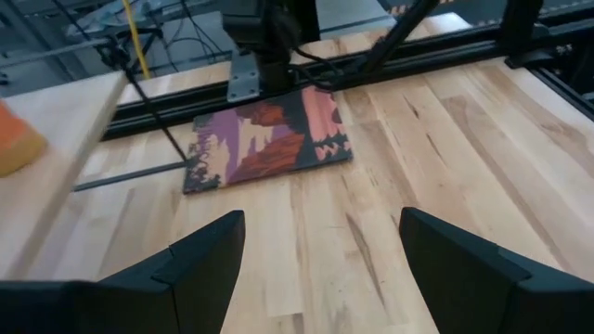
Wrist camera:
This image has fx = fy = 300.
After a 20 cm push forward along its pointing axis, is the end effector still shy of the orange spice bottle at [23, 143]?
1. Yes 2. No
2
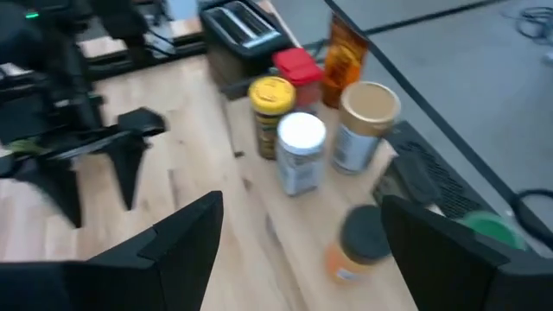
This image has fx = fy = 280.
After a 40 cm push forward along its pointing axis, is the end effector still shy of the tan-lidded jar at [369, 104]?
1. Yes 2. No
2
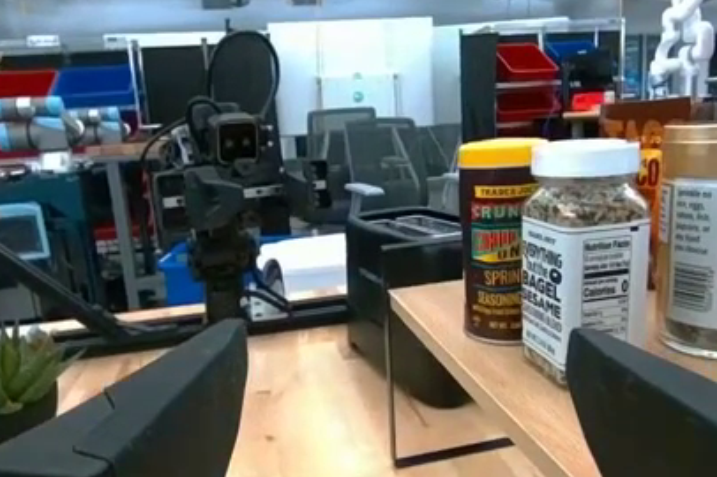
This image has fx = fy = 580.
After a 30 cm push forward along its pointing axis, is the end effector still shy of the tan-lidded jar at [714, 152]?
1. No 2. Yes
1
